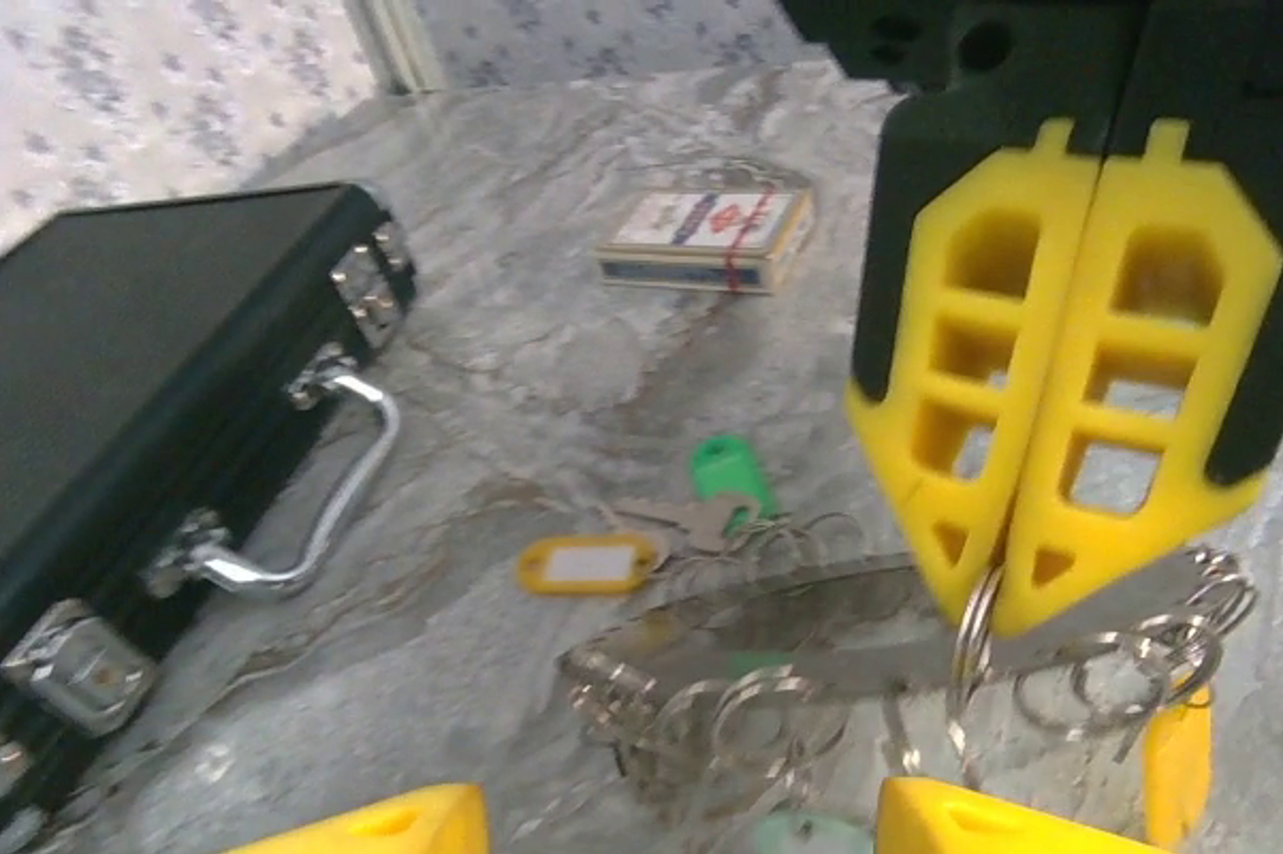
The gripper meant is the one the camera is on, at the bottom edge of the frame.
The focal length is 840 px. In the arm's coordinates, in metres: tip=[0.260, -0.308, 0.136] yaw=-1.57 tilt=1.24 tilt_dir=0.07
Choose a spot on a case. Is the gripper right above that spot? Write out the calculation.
Case: at (122, 404)
Where the gripper would land: below the image
Gap right in the image: about -0.205 m
Gap up in the image: about 0.188 m
Image right, in the arm's axes = (cos(yaw), sin(yaw)) = (cos(-1.57), sin(-1.57)) = (0.001, -1.000)
Image up, in the arm's axes = (-sin(yaw), cos(yaw)) = (1.000, 0.001)
Move = gap right * image right + gap up * image up = -0.205 * (0.001, -1.000) + 0.188 * (1.000, 0.001) = (0.188, 0.205) m
Target = tip + move = (0.260, -0.308) + (0.188, 0.205) = (0.448, -0.103) m
Distance to move = sqrt(0.188^2 + 0.205^2) = 0.278 m
Lined up (within 0.02 m)? 0.278 >= 0.02, so no
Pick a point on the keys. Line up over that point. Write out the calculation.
Keys: at (585, 562)
Where the gripper would land: below the image
Gap right in the image: about -0.055 m
Gap up in the image: about 0.147 m
Image right, in the arm's axes = (cos(yaw), sin(yaw)) = (cos(-1.57), sin(-1.57)) = (0.001, -1.000)
Image up, in the arm's axes = (-sin(yaw), cos(yaw)) = (1.000, 0.001)
Move = gap right * image right + gap up * image up = -0.055 * (0.001, -1.000) + 0.147 * (1.000, 0.001) = (0.147, 0.055) m
Target = tip + move = (0.260, -0.308) + (0.147, 0.055) = (0.407, -0.253) m
Distance to move = sqrt(0.147^2 + 0.055^2) = 0.157 m
Lined up to begin with (within 0.02 m)? 0.157 >= 0.02, so no
